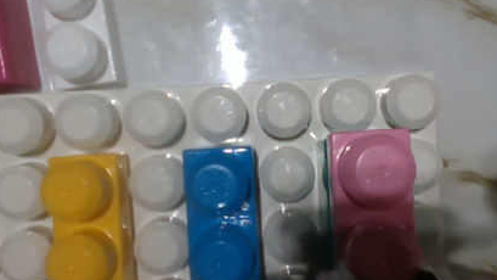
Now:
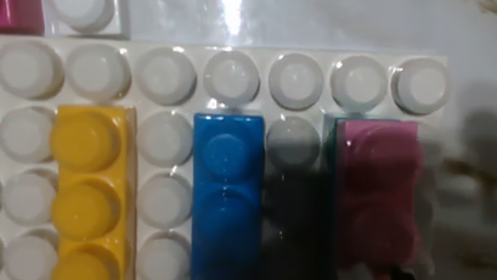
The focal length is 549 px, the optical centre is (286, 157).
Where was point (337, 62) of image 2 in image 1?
[323, 88]
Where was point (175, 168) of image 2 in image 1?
[175, 213]
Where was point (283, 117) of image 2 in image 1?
[277, 148]
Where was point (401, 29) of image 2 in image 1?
[389, 46]
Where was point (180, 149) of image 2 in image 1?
[174, 190]
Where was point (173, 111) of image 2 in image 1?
[167, 154]
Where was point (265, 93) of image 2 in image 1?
[255, 125]
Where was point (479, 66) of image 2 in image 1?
[473, 73]
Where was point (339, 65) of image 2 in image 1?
[325, 90]
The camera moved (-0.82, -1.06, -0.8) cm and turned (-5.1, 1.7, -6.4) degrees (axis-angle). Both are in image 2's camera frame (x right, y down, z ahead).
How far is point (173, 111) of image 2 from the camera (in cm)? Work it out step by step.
In image 1: (167, 154)
Lens distortion: small
Corrected for the turn = (167, 154) rotated by (5.1, -1.7, 6.4) degrees = (153, 91)
Parallax in x = 153 − 173 = -20 px
Pixels from centre = 153 − 286 = -133 px
Depth = (focal length × move right − pixels from centre × move ahead) / parallax = (549 × (-0.82) − (-133) × (-0.8)) / (-20) = (-450.18 − 106.4) / (-20) = -556.58 / (-20) = 27.8 cm
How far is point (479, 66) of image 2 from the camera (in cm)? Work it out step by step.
In image 1: (473, 73)
Lens distortion: small
Corrected for the turn = (473, 73) rotated by (5.1, -1.7, 6.4) degrees = (469, 44)
Parallax in y = 44 − 66 = -22 px
Pixels from centre = 44 − 157 = -113 px
Depth = (focal length × move down − pixels from centre × move ahead) / parallax = (549 × (-1.06) − (-113) × (-0.8)) / (-22) = (-581.94 − 90.4) / (-22) = -672.34 / (-22) = 30.6 cm
